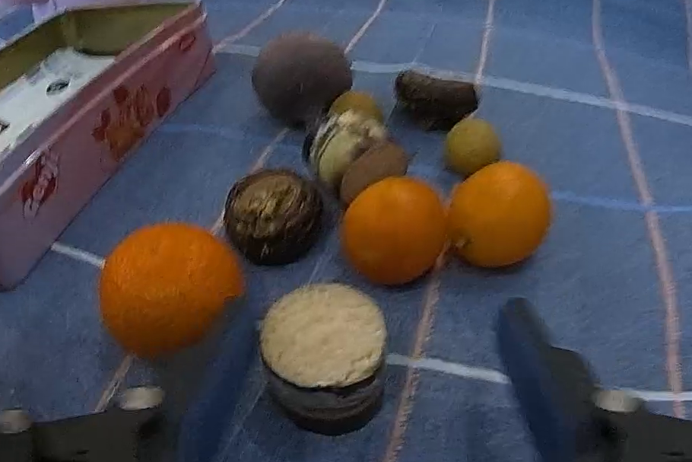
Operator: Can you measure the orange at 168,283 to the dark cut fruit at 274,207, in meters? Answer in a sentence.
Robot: The Euclidean distance from the orange at 168,283 to the dark cut fruit at 274,207 measures 0.050 m.
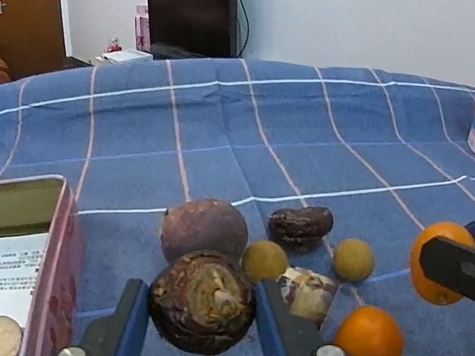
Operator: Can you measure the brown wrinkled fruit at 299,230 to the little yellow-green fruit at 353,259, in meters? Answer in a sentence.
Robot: The Euclidean distance from the brown wrinkled fruit at 299,230 to the little yellow-green fruit at 353,259 measures 0.039 m.
